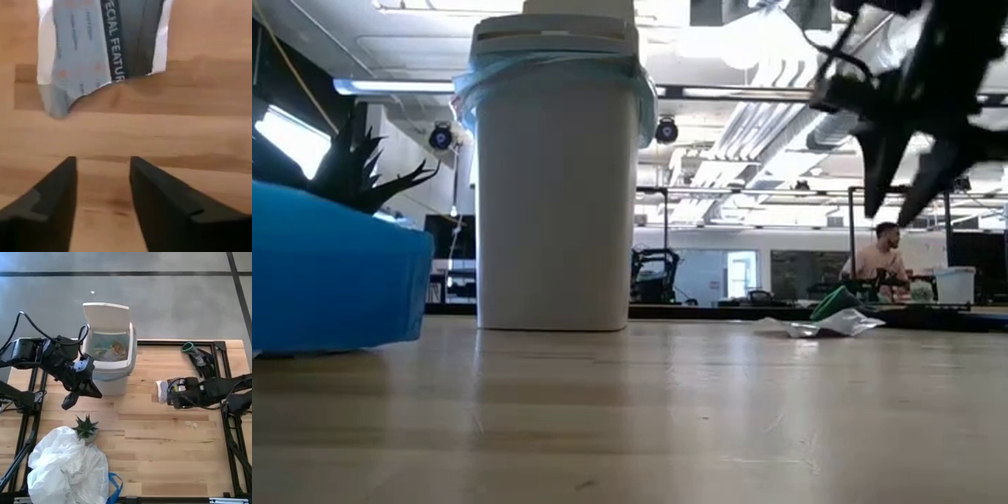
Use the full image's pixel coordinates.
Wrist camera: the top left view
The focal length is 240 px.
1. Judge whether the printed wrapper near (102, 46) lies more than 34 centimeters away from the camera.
No.
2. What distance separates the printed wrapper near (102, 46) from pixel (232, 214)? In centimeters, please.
17.4 centimeters.
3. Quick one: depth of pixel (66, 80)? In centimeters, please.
20.8 centimeters.
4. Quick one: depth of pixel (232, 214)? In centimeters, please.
6.7 centimeters.
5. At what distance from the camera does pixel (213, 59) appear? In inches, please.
8.0 inches.
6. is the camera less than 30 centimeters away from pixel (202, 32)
Yes.
